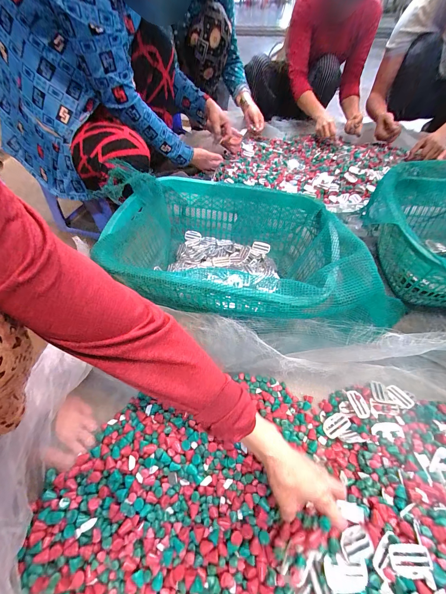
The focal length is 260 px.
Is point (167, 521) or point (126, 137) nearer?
point (167, 521)

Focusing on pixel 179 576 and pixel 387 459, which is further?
pixel 387 459

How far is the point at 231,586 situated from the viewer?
309 millimetres

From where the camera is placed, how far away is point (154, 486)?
0.37 meters

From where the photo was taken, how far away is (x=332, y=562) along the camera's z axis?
295mm

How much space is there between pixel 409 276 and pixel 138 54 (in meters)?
0.91

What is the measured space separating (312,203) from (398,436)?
485mm

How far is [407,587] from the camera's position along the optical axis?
0.28m

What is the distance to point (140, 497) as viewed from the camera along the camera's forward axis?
0.37 metres

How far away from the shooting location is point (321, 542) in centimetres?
30.4

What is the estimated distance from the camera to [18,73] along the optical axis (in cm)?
58.7

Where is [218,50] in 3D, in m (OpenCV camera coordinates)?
(-0.020, -1.020, 1.057)

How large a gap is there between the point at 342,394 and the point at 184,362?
344 millimetres

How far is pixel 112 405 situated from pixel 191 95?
951mm

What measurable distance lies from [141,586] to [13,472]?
21.0 cm

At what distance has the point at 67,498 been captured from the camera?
35.5 cm

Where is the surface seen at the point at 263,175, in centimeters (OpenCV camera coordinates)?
(15.1, -45.5, 95.5)

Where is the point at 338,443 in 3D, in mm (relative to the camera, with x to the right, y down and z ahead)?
(188, 239, 417)

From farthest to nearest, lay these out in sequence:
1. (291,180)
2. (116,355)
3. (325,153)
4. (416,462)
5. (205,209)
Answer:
(325,153) → (291,180) → (205,209) → (416,462) → (116,355)

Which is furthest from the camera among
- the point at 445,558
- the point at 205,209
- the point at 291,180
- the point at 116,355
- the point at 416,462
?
the point at 291,180

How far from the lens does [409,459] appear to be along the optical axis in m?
0.37

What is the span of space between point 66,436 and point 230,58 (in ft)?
4.83

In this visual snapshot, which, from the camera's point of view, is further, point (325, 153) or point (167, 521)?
point (325, 153)
